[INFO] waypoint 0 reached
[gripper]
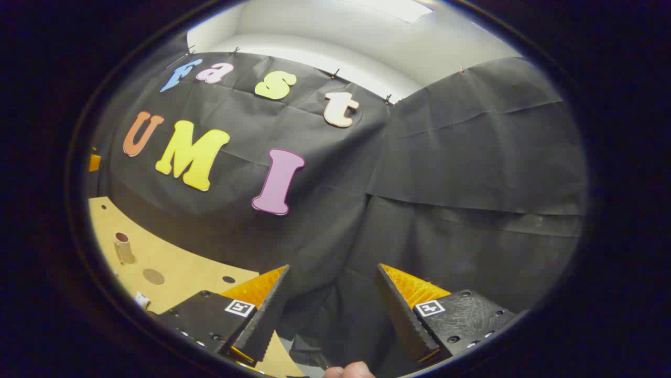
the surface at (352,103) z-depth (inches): 34.6
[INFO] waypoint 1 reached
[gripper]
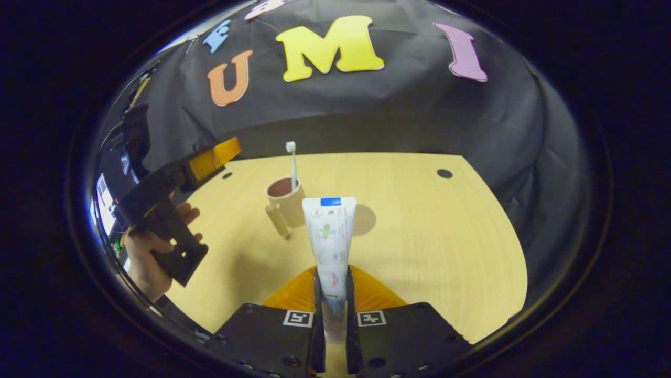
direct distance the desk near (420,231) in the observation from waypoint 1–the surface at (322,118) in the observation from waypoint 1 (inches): 20.7
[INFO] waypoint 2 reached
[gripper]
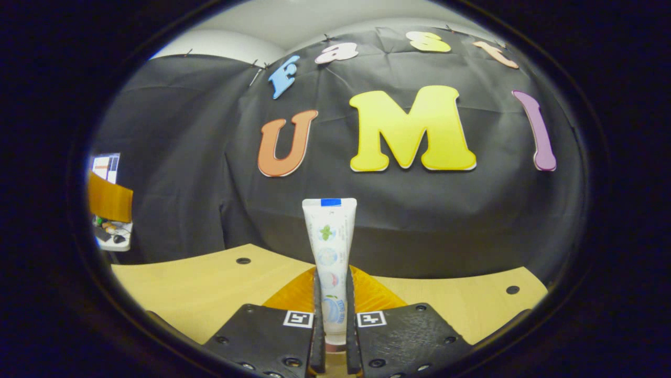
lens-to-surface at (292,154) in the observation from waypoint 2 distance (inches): 24.5
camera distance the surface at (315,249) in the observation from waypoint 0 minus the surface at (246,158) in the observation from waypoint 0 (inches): 5.0
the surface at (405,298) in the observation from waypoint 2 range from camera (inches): 11.7
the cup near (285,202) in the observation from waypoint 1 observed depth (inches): 11.9
